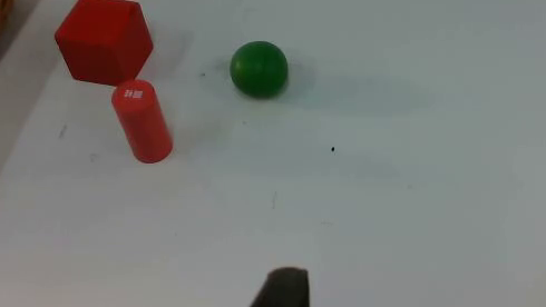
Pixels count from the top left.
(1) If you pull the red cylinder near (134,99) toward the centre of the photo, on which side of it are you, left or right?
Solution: right
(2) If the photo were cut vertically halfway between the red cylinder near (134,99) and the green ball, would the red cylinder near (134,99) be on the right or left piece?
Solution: left
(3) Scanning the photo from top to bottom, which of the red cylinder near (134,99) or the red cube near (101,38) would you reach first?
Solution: the red cube
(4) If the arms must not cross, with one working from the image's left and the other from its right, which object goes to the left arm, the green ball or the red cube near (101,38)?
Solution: the red cube
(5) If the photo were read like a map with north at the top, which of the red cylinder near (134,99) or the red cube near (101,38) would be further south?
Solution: the red cylinder
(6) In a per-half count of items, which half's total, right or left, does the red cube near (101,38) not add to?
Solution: right
